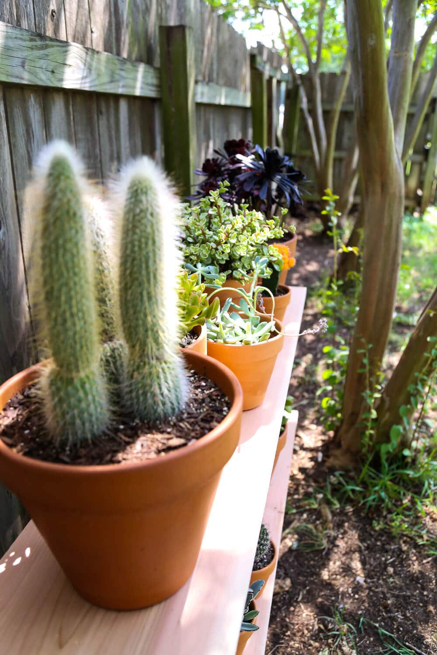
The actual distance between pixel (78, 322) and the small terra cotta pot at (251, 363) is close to 274 mm.
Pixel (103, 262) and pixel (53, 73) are 305 mm apart.
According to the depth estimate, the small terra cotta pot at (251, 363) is 820 mm from the camera.
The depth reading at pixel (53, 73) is 828 mm.
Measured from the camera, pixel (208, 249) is 913 mm away.
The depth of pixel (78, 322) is 604 mm.
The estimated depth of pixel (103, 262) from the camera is 665 mm.
